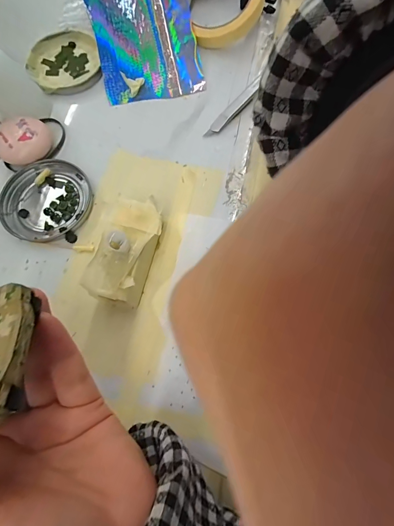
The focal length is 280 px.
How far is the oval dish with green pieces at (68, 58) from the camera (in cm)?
30.4
